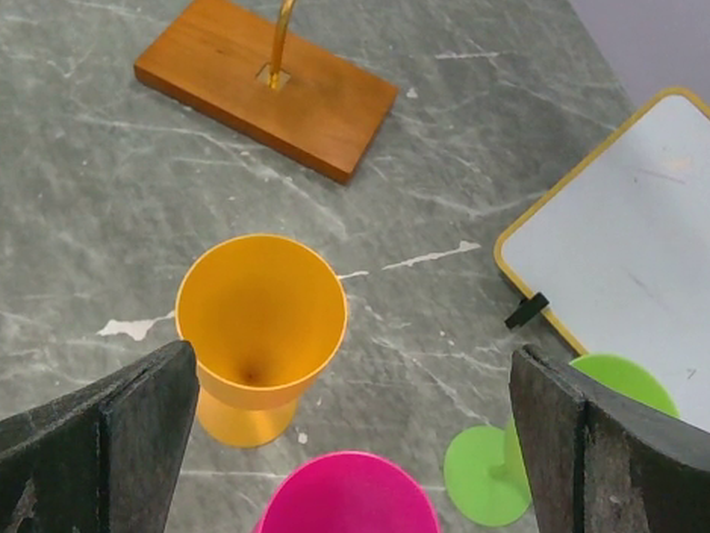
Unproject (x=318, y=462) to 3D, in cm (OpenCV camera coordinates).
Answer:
(-1.7, 9.0, 27.1)

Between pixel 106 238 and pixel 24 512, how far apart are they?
426 millimetres

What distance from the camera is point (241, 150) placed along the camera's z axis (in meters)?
0.533

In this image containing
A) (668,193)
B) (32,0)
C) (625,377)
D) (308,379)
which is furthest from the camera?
(32,0)

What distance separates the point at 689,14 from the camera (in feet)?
1.962

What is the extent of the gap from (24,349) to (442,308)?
31.8 cm

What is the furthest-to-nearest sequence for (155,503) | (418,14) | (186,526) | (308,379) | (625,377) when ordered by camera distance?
1. (418,14)
2. (186,526)
3. (625,377)
4. (308,379)
5. (155,503)

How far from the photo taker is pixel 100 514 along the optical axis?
0.095m

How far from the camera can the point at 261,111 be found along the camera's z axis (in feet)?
1.746

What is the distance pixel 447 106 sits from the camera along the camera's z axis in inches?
24.12

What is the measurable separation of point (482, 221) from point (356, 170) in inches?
5.01

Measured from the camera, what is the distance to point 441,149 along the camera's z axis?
1.919 feet

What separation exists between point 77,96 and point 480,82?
1.297 ft

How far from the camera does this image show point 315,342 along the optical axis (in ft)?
1.127

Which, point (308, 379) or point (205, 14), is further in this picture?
point (205, 14)

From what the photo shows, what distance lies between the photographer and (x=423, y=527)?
274 millimetres

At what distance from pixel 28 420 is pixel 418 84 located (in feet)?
1.899

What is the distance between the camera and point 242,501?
404 mm

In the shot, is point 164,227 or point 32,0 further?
point 32,0

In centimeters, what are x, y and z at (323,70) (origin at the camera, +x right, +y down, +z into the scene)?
(-3.0, -18.5, 56.9)

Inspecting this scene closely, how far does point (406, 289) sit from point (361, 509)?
8.85 inches

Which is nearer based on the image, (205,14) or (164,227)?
(164,227)

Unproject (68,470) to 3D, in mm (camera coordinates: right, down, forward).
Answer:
(-41, 29, 85)
